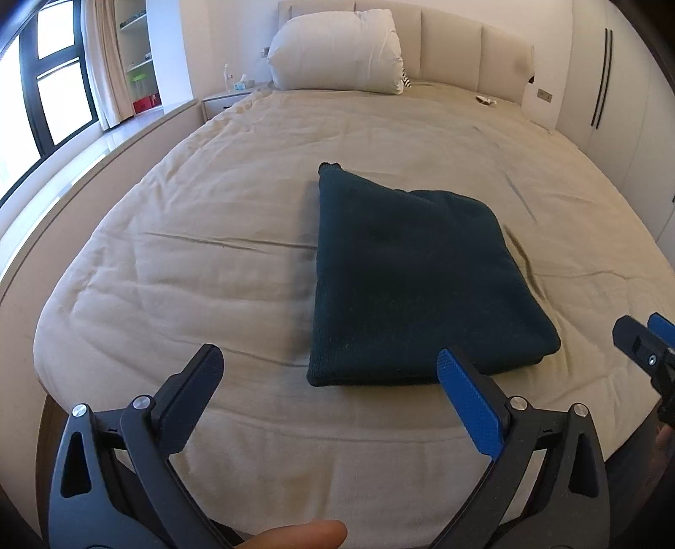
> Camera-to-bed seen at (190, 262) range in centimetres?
28.6 centimetres
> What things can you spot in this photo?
I can see a bed with a beige cover, a folded dark teal cloth item, a white pillow, a padded headboard, a window with a curtain, shelves, white cabinet doors and gripper jaws.
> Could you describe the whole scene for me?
This is a bright bedroom with a large bed under a beige cover, and a dark folded cloth item lies on top of it. A white pillow leans near the padded headboard, with a window on the left and pale cabinet doors on the right. Black gripper jaws with blue pads reach in from the bottom, and part of a finger shows at the lower edge.
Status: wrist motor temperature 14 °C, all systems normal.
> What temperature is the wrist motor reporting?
14 °C
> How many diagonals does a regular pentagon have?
A regular pentagon has five diagonals.
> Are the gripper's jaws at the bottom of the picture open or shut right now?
They are open.
